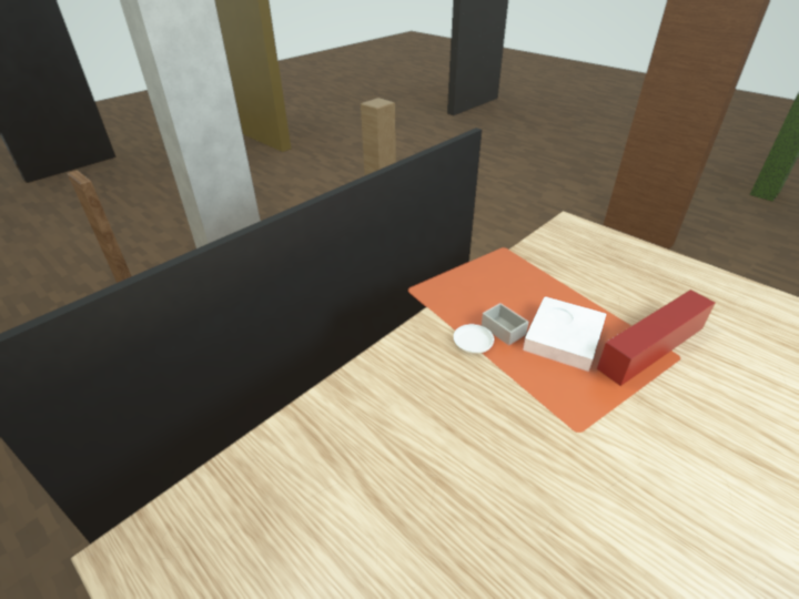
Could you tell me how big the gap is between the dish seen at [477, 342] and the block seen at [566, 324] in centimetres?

5cm

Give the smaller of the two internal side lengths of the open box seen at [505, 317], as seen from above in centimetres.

4cm

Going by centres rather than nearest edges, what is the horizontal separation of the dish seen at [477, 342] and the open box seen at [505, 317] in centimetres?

7cm

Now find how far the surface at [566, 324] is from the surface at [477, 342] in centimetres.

16cm

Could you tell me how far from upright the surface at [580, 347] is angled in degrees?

89°

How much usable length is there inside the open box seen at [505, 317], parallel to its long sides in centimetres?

6cm

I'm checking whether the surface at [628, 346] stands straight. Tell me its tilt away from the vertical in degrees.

90°

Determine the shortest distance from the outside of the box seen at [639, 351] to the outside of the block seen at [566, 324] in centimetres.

1cm

